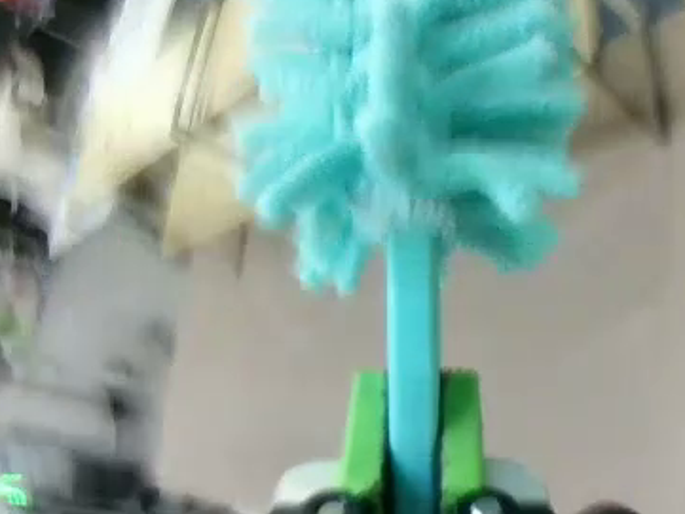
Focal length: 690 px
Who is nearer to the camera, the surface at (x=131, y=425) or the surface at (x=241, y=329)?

the surface at (x=241, y=329)

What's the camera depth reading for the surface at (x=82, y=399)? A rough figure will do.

130 in

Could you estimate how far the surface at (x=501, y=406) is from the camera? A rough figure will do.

29 in

